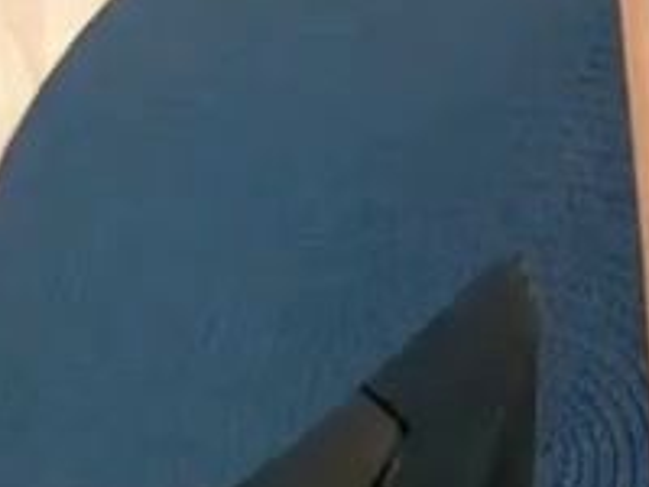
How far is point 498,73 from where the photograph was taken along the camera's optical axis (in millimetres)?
301

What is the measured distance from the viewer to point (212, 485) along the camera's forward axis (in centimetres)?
33.0

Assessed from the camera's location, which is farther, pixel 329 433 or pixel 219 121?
pixel 219 121

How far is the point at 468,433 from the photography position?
74 mm

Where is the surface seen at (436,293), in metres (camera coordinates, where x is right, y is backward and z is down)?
(0.034, -0.305, 0.014)

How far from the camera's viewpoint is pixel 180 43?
0.34m

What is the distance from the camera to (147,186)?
1.133 ft

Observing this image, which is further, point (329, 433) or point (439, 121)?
point (439, 121)

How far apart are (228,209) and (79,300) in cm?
5.8

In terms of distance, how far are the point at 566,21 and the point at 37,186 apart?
0.593 ft

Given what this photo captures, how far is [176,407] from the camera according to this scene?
336 mm

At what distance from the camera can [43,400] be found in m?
0.35

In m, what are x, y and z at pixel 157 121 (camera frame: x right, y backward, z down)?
(-0.051, -0.345, -0.039)

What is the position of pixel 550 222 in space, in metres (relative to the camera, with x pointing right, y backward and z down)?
(0.065, -0.293, -0.006)

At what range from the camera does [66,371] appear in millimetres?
352

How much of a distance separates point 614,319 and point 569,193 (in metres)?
0.04

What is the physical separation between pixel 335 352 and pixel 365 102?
0.07m

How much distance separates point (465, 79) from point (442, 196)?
0.04 m

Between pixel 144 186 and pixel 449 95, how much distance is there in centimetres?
10.3

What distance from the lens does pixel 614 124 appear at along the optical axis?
287 mm
